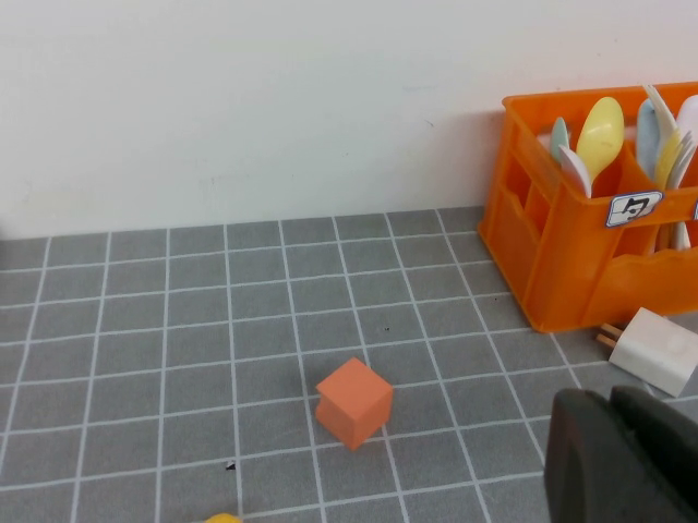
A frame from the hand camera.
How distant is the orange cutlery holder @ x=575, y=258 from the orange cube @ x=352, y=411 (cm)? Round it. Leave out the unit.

19

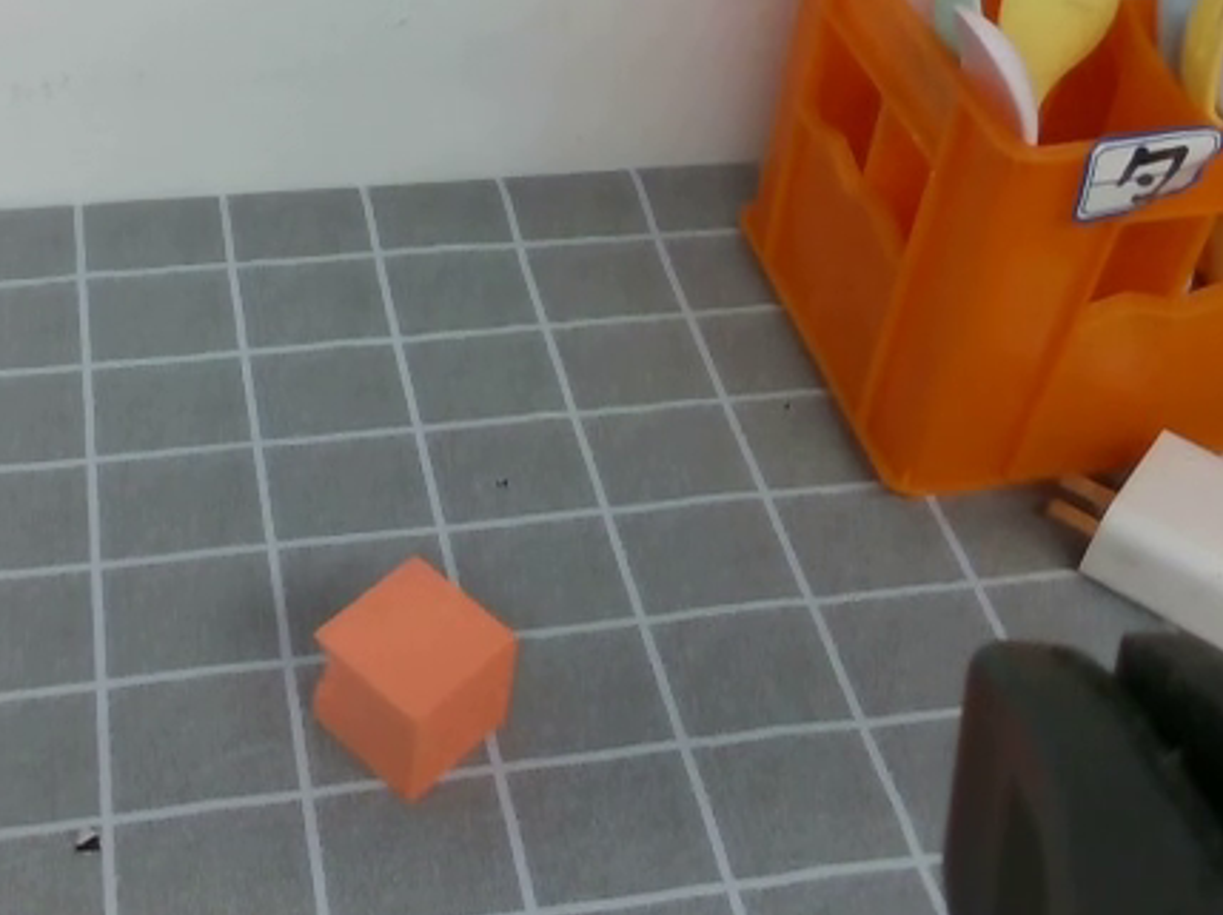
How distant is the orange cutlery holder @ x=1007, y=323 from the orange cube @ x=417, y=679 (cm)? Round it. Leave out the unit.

19

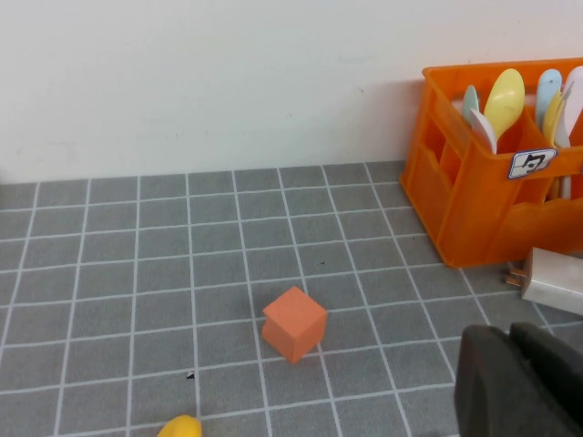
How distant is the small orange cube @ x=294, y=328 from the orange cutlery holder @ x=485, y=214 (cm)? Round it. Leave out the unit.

19

